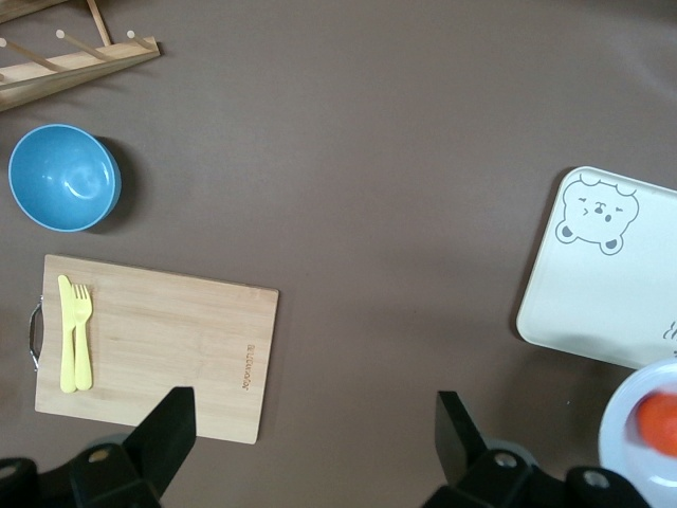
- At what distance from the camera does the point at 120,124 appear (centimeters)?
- 56.3 centimeters
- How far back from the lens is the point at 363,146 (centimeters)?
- 57.5 centimeters
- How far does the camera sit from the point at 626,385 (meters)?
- 0.530 meters
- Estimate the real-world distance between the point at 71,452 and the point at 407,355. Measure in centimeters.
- 53.5 centimeters
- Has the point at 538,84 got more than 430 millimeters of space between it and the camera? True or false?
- true
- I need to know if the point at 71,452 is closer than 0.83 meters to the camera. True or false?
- true
